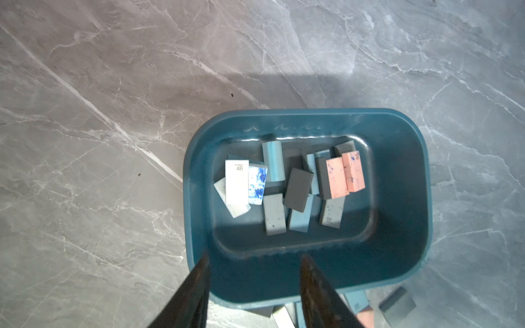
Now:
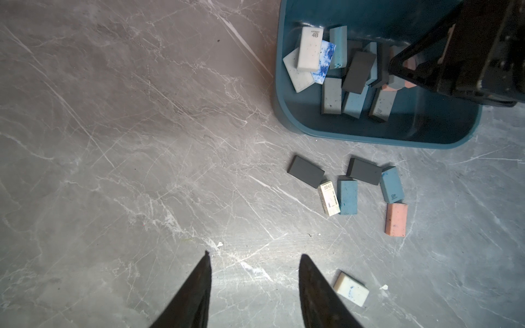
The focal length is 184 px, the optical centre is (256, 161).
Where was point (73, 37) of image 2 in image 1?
out of view
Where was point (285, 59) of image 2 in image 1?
[215, 185]
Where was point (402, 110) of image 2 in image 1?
[356, 206]
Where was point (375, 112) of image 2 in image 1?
[324, 222]
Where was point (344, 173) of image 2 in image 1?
hidden
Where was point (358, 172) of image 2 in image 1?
hidden
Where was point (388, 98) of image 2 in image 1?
[337, 203]
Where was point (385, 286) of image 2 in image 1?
out of view
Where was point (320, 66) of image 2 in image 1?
[255, 190]
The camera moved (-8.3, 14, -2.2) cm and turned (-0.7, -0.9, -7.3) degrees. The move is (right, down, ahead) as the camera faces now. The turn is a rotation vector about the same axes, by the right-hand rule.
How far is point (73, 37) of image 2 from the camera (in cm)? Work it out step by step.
In image 1: out of view, so can't triangulate
Depth by eye ≈ 21.5 cm
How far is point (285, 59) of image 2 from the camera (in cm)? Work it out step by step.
In image 1: (215, 185)
Lens distortion: small, but non-square pixels can throw off triangulation
Depth by eye ≈ 23.6 cm
